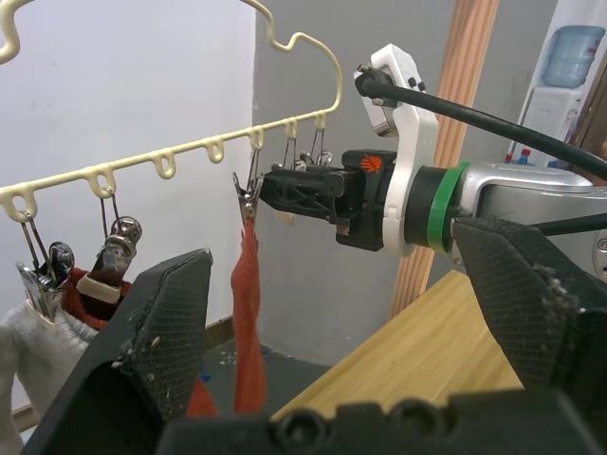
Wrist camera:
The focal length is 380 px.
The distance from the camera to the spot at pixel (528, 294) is 73mm.
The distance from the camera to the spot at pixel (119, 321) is 69mm.
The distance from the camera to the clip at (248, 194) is 215mm.
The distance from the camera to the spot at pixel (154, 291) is 76mm.
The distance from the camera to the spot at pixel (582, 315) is 61mm.
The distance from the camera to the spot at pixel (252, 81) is 1073mm.
